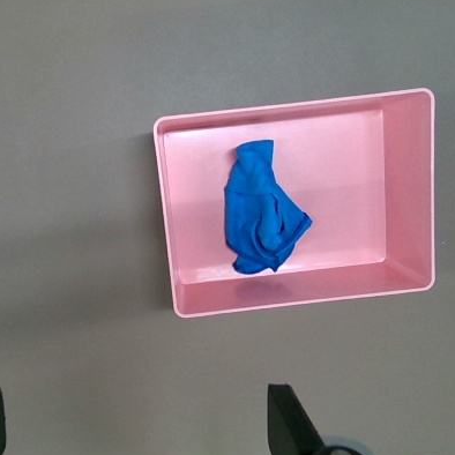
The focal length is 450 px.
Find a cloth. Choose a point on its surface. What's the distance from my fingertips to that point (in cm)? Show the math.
Where the fingertips would meet: at (136, 394), depth ≈ 16.4 cm
Cloth: at (262, 208), depth ≈ 58.4 cm
Ahead = object depth − fingertip depth = 58.4 − 16.4 = 42.0 cm
Right of the fingertips ≈ 13.8 cm
Down from the fingertips ≈ -9.0 cm
Distance = √(ahead² + right² + down²) = √(42.0² + 13.8² + (-9.0)²) = 45.1 cm
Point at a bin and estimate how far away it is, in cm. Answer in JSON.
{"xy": [181, 241], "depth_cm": 63.5}
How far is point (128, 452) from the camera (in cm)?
69.8
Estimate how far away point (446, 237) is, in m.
0.632
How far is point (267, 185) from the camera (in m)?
0.581
